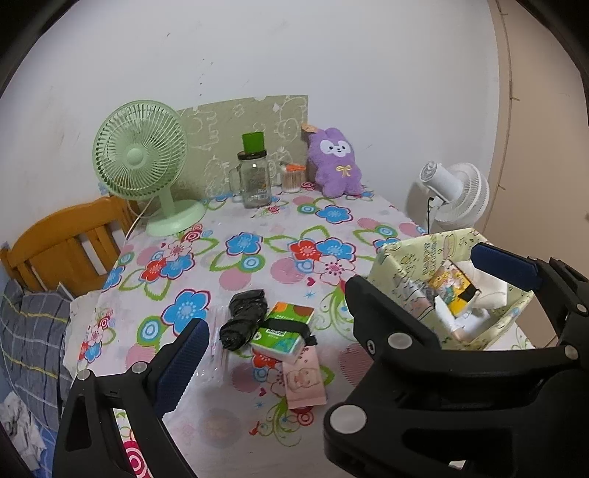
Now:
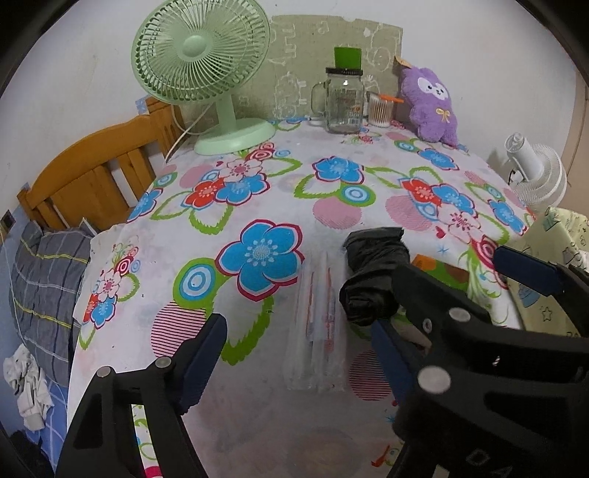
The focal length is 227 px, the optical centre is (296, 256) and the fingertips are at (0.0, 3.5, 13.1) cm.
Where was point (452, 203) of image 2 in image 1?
[332, 253]
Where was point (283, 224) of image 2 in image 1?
[200, 291]
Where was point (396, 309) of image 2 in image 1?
[245, 341]
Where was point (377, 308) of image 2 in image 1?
[234, 341]
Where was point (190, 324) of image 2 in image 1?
[146, 355]
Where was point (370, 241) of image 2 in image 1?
[243, 300]
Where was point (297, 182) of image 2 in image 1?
[213, 258]
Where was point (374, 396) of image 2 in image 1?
[248, 390]
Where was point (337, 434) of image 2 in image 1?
[226, 413]
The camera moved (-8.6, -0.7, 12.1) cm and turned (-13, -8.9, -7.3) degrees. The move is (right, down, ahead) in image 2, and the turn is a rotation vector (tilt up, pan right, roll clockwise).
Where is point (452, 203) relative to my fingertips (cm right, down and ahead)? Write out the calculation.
Same point in image 1: (332, 253)
Lens distortion: too large to triangulate
Depth ≈ 25.2 cm
Right of the camera ≈ 21.4 cm
Down from the camera ≈ -7.4 cm
From the fingertips = (right, down, depth) - fingertips = (21.4, -7.4, 25.2) - (0.0, 3.5, 13.1) = (21.4, -10.9, 12.1) cm
Is that point where the fingertips would close? no
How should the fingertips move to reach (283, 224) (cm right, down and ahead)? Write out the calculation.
Same point in image 1: (200, 291)
Lens distortion: too large to triangulate
Depth ≈ 23.5 cm
Right of the camera = (x - centre x) · depth / focal length = (283 - 296) · 23.5 / 227 = -1.3 cm
Down from the camera = (y - centre y) · depth / focal length = (224 - 256) · 23.5 / 227 = -3.3 cm
From the fingertips = (right, down, depth) - fingertips = (-1.3, -3.3, 23.5) - (0.0, 3.5, 13.1) = (-1.3, -6.8, 10.4) cm
Is that point where the fingertips would close? no
